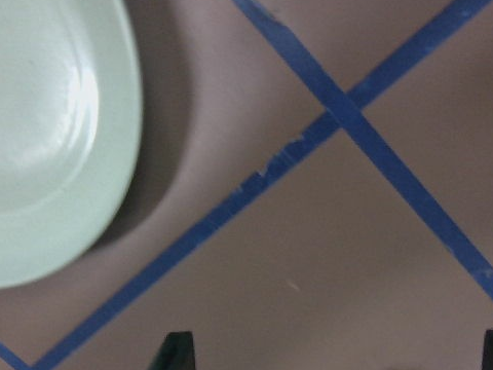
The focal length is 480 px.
- left/right shift for the plate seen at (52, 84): Left 12.0 cm.
- up-down alignment to the plate, tool frame: Up 8.9 cm.
- the plate forward offset from fingertips along the approach axis: 6.3 cm.
